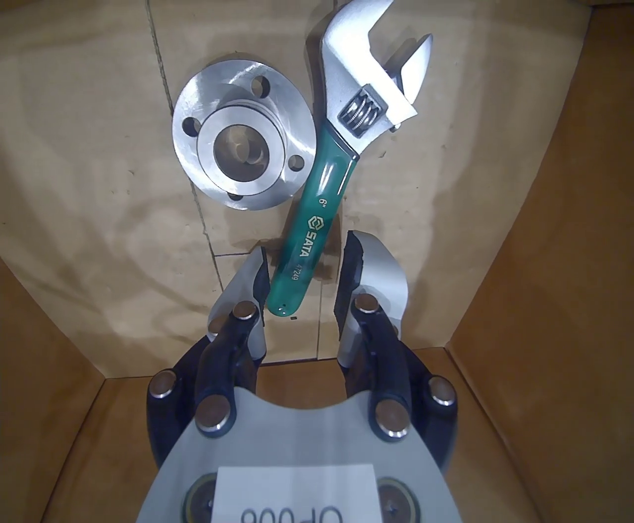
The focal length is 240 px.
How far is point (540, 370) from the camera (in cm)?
12.0
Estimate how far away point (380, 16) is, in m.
0.070
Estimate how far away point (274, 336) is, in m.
0.169
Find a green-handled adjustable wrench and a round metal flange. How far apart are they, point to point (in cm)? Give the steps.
Green-handled adjustable wrench: at (368, 100), depth ≈ 8.1 cm
Round metal flange: at (243, 128), depth ≈ 8.9 cm
Offset in the image plane ≈ 4.6 cm
Depth offset = 8.9 - 8.1 = 0.8 cm
Straight-line distance = √(offset in the image plane² + depth offset²) = √(4.6² + 0.8²) = 4.7 cm
